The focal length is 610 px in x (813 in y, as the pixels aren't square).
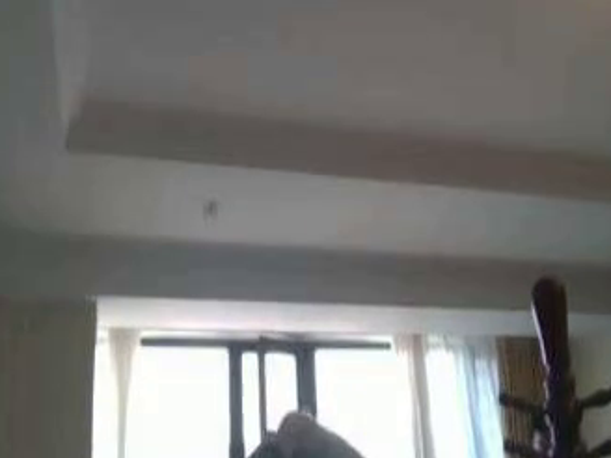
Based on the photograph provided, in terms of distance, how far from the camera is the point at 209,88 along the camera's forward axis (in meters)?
2.49

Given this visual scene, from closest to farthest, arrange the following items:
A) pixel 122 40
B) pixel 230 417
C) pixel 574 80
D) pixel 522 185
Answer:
pixel 122 40 < pixel 574 80 < pixel 522 185 < pixel 230 417

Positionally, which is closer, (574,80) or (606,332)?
(574,80)

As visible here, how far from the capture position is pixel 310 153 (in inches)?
112.68

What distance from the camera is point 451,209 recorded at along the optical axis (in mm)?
3414

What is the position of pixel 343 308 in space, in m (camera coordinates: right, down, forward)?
(0.237, 0.382, 3.903)

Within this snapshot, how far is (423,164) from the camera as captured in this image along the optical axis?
3039mm

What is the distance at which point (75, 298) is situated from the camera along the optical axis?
3.47 metres

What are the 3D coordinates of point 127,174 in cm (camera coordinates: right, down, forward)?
(-83.1, -19.2, 278.0)

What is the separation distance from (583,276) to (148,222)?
3108 mm

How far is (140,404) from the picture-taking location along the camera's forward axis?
14.814 feet

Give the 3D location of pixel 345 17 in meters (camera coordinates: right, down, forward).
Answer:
(0.138, -0.567, 2.224)

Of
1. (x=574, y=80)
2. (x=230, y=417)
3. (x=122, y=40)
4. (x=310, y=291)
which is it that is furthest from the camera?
(x=230, y=417)

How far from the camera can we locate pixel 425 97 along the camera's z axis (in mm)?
2710

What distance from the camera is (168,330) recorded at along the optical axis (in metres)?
4.77

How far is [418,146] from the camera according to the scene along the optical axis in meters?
3.04

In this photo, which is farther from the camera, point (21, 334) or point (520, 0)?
point (21, 334)

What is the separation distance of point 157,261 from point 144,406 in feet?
4.58

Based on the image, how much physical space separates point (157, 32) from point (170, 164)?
0.64m

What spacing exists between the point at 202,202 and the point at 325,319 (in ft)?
4.29

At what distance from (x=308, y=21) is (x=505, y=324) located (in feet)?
10.17

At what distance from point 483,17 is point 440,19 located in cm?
16.1

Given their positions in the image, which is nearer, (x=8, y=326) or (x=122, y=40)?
(x=122, y=40)
